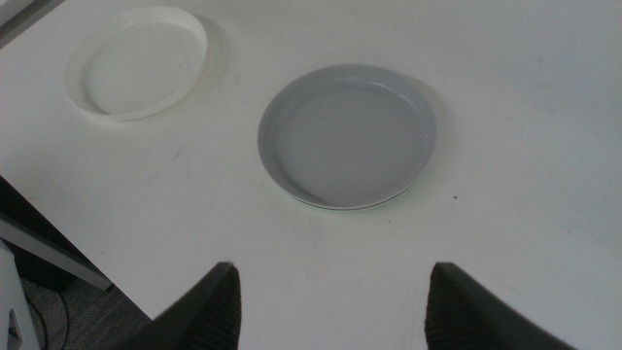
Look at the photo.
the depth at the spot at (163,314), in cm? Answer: 8.7 centimeters
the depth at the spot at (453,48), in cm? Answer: 51.2 centimeters
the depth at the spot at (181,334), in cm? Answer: 7.9 centimeters
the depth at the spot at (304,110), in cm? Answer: 49.3 centimeters
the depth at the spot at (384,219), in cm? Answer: 42.1 centimeters
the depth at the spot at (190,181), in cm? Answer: 47.1 centimeters
